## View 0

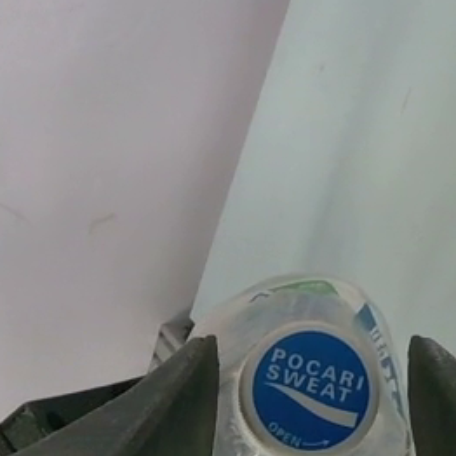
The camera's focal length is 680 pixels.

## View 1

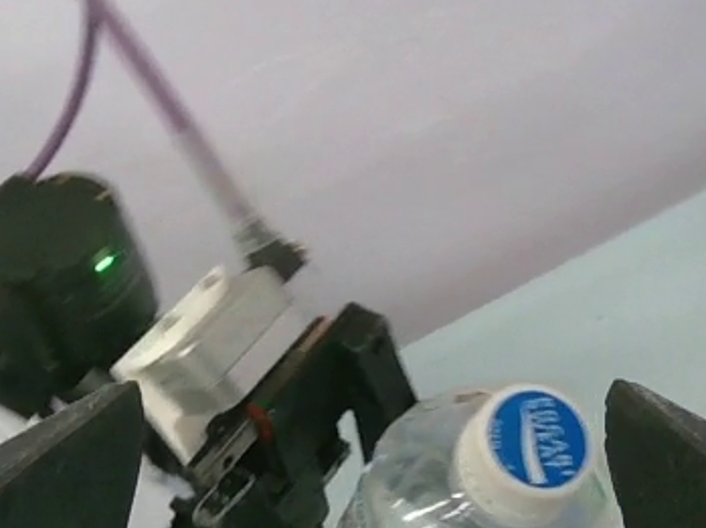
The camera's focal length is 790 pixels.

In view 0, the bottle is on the right.
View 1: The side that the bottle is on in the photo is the right.
